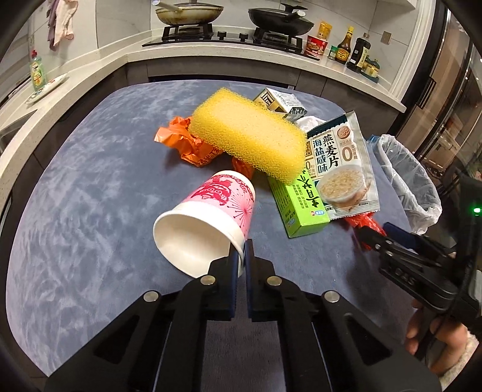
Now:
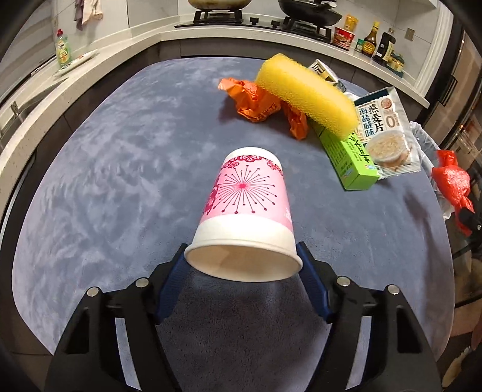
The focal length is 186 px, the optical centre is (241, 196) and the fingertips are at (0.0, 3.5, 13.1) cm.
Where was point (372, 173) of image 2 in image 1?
[319, 219]
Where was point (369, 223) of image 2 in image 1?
[316, 270]
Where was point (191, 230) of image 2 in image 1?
[138, 286]
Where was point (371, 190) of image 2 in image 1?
[322, 232]
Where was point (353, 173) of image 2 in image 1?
[295, 224]
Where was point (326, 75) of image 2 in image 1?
[276, 106]
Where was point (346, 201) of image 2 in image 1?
[290, 251]
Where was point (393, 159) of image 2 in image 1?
[346, 199]
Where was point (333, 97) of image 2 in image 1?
[276, 138]
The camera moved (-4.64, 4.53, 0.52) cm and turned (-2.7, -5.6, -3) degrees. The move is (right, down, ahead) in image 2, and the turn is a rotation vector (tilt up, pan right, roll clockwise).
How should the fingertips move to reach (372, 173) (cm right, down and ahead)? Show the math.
In image 1: (319, 219)
Lens distortion: too large to triangulate
Depth ≈ 16.2 cm
Right of the camera ≈ 14.1 cm
Down from the camera ≈ -2.4 cm
From the fingertips = (right, down, depth) − fingertips = (14.1, -2.4, 16.2) − (0.0, 3.5, 13.1) = (14.1, -5.9, 3.1) cm
Would closing now pinch that exact spot? no
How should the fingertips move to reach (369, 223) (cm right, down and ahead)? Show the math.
In image 1: (316, 270)
Lens distortion: too large to triangulate
Depth ≈ 16.1 cm
Right of the camera ≈ 13.6 cm
Down from the camera ≈ 2.9 cm
From the fingertips = (right, down, depth) − fingertips = (13.6, 2.9, 16.1) − (0.0, 3.5, 13.1) = (13.6, -0.6, 3.0) cm
Would closing now pinch that exact spot? no
